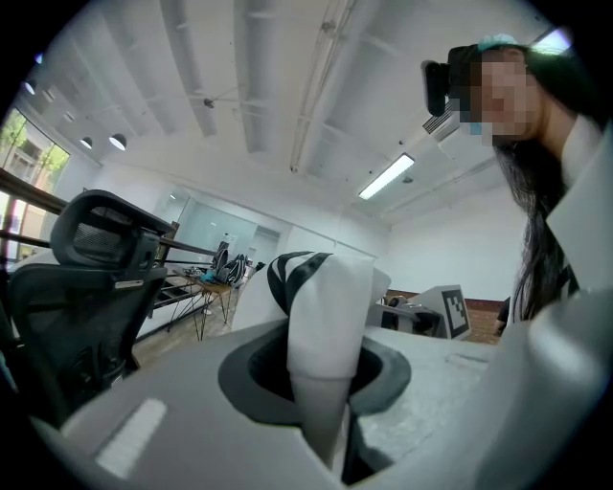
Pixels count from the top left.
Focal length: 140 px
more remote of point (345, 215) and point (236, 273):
Point (345, 215)
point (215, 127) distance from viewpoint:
255 cm
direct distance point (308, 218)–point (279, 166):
150 cm
